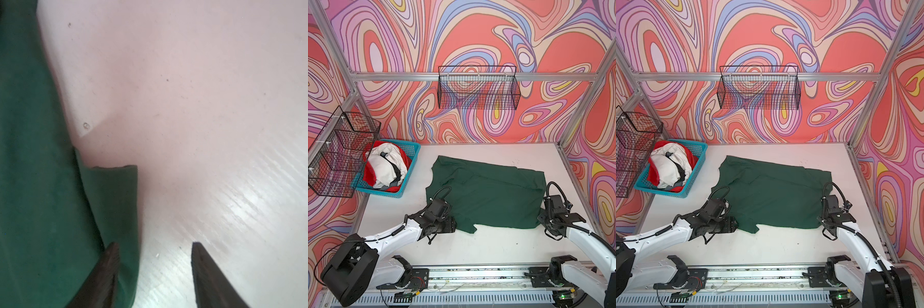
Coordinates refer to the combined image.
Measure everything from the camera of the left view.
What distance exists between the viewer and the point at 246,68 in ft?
0.358

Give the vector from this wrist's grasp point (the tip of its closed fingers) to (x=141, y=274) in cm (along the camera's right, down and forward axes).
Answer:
(-0.8, 3.3, 3.3)

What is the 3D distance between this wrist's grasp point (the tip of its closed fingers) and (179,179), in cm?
4.6

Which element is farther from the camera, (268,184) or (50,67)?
(50,67)

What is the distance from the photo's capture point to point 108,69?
125mm

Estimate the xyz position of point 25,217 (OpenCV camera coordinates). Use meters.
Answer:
(-0.090, 0.042, 0.121)

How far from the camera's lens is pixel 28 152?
4.70 inches

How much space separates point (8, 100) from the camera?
0.119m

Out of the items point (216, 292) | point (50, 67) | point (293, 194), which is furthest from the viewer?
point (50, 67)

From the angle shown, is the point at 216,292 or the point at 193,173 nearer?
the point at 216,292

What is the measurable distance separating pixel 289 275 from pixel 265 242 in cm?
2.3

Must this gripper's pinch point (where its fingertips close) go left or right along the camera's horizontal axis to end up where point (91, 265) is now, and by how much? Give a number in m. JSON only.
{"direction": "left", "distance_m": 0.039}

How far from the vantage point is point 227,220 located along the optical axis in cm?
11.5

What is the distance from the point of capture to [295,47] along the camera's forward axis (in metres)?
0.104

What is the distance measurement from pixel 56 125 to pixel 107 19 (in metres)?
0.080

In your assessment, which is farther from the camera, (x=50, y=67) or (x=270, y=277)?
(x=50, y=67)

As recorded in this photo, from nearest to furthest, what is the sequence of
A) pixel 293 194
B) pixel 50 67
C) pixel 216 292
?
pixel 216 292, pixel 293 194, pixel 50 67

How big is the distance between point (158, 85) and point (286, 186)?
0.102 m

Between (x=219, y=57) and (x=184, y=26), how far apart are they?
0.101 ft

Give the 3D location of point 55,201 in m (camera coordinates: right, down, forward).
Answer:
(-0.068, 0.031, 0.119)

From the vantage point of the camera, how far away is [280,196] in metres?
0.109

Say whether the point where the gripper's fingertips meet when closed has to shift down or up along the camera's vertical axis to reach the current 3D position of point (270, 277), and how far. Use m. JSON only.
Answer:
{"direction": "down", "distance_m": 0.025}

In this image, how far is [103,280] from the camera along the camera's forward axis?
0.221 feet

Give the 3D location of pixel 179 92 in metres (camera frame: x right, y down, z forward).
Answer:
(0.017, -0.039, 0.117)

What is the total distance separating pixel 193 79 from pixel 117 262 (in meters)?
0.112

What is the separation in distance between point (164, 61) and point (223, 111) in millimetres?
50

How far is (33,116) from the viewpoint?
0.398 feet
